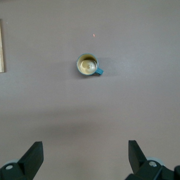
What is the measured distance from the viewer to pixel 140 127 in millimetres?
641

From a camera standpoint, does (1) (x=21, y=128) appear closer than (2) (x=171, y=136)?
No

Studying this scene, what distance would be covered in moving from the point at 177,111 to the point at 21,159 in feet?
2.215

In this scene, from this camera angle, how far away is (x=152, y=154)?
2.106ft

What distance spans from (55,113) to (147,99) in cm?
42.1

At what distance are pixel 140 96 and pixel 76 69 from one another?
313 mm

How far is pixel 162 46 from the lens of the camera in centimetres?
61.8

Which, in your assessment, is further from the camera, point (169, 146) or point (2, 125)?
point (2, 125)

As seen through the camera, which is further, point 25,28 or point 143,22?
point 25,28

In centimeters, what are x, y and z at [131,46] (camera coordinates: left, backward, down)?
(-18.3, -62.8, -19.0)

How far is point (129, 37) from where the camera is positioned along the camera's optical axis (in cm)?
62.7

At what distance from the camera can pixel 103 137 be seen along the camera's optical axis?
65.5cm

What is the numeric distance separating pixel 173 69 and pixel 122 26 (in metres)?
0.290

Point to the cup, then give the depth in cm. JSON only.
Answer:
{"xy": [87, 65], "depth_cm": 63.4}

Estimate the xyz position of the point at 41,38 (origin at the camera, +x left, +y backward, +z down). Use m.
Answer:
(0.219, -0.657, -0.233)

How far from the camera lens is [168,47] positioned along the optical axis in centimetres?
61.6

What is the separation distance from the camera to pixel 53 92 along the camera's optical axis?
0.664 m

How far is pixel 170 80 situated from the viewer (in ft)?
2.040
